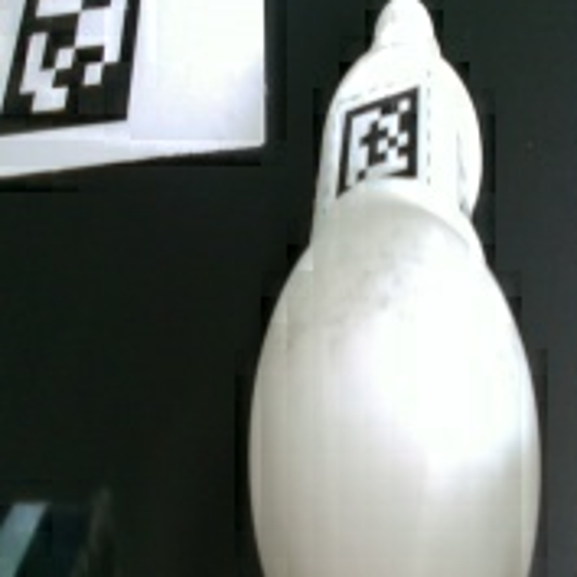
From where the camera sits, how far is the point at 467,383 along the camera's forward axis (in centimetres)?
8.8

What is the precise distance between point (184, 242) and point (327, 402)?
94mm

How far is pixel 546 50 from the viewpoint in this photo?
189 mm

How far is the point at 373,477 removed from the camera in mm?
88

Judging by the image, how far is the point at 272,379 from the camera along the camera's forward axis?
101mm

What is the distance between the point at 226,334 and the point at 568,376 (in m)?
0.102

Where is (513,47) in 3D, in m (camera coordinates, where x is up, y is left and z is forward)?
(0.052, -0.086, 0.191)

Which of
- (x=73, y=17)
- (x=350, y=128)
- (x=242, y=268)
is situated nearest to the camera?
(x=350, y=128)

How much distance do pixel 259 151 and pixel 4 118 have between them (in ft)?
0.313

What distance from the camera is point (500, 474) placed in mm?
89

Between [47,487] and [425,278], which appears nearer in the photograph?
[425,278]

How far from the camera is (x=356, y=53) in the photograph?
0.642 ft

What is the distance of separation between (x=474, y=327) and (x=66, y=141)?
0.155 m

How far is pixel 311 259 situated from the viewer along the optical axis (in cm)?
10.5

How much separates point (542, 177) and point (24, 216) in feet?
0.579

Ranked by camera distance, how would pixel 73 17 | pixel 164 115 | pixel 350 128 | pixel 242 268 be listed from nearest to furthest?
pixel 350 128 < pixel 242 268 < pixel 164 115 < pixel 73 17

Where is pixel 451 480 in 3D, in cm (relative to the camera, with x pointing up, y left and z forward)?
(-1.8, -2.8, 8.6)

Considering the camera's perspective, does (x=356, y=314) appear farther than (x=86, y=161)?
No

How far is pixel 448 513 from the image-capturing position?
8.6cm

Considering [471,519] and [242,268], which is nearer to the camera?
[471,519]

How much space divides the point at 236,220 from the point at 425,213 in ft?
0.279

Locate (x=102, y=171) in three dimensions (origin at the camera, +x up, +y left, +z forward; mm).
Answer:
(23, 65, 185)

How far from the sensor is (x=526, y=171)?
17.2cm
